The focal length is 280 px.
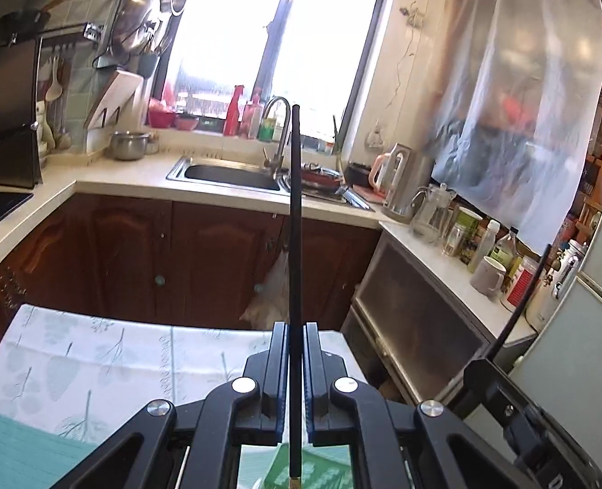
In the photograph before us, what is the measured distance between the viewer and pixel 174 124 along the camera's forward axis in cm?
115.9

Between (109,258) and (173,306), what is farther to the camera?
(173,306)

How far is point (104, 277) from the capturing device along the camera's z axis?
803 millimetres

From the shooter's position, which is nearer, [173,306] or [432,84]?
[173,306]

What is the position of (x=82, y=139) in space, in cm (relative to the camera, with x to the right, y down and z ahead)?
(-76.9, -38.1, 71.1)

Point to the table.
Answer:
[76,368]

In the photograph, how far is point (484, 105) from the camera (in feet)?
2.897

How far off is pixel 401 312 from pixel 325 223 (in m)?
0.396

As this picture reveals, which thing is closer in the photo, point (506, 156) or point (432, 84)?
point (506, 156)

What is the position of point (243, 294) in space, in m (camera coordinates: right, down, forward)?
(-0.209, 0.182, 0.993)

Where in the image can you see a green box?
(317, 481)

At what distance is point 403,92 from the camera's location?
49.73 inches

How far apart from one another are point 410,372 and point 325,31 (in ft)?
5.348

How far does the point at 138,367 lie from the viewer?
389 mm

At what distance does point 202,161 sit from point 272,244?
1.924 feet

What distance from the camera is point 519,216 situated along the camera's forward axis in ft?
2.507

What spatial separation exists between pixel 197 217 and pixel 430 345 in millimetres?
798

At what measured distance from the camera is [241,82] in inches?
48.53

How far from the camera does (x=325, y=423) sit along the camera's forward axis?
6.7 cm
